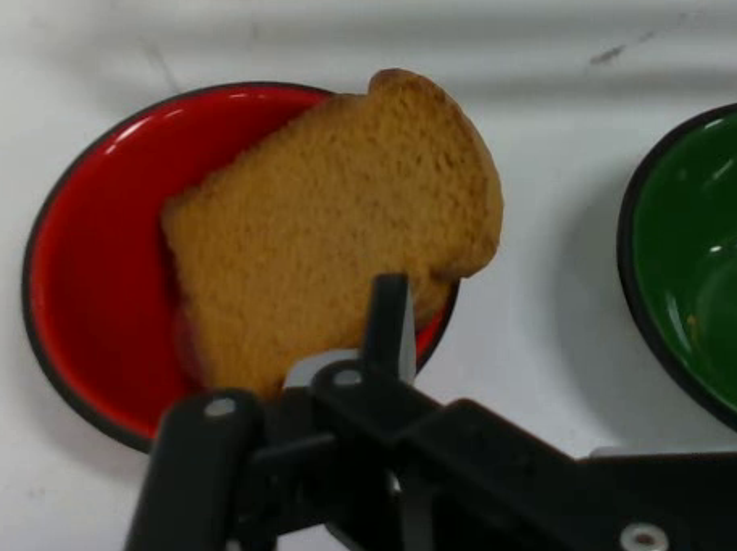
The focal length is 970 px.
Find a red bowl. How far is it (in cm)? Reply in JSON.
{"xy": [94, 260], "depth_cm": 37.4}
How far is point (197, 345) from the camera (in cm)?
37.6
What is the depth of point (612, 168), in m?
0.469
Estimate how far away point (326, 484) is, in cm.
13.0
